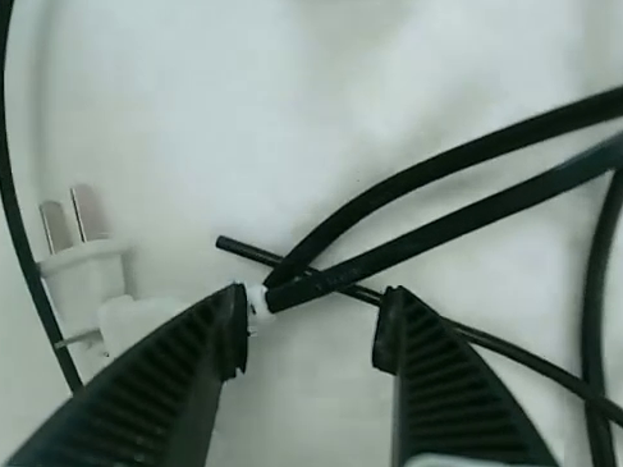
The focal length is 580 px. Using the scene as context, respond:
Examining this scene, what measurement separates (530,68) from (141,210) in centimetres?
9.8

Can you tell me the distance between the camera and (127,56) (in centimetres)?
13.7

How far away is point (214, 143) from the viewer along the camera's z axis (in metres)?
0.139

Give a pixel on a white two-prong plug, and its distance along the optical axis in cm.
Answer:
(79, 262), 15.0 cm

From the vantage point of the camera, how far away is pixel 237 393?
16.1cm

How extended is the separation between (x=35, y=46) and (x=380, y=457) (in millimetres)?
138

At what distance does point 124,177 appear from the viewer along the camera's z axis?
0.484 ft

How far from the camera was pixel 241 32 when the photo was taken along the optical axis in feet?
0.423

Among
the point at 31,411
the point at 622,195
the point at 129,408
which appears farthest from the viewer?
the point at 31,411

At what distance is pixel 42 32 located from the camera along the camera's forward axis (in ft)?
0.459

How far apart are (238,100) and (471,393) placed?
0.081 meters

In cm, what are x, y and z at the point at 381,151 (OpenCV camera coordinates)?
(1.6, -1.8, 13.0)

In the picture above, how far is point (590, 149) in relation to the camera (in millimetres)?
111

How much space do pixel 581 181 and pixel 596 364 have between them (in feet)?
0.147

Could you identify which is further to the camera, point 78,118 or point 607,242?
point 78,118

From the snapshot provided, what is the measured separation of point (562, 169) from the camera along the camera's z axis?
4.36 inches

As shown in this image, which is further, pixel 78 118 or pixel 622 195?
pixel 78 118

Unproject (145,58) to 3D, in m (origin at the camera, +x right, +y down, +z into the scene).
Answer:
(-0.039, -0.042, 0.136)
